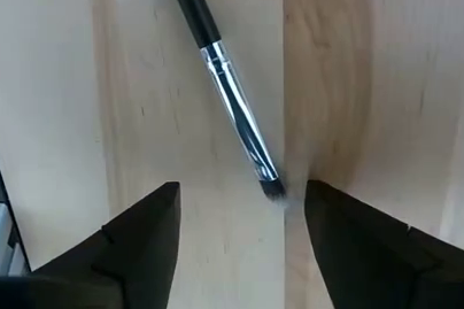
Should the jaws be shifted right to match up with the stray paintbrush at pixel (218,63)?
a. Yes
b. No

b.

